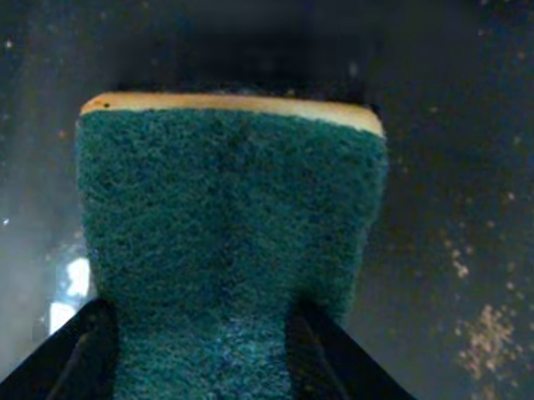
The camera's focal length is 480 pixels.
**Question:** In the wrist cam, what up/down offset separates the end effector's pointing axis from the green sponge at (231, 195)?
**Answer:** 1.0 inches up.

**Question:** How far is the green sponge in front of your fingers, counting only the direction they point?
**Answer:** ~0.3 inches.

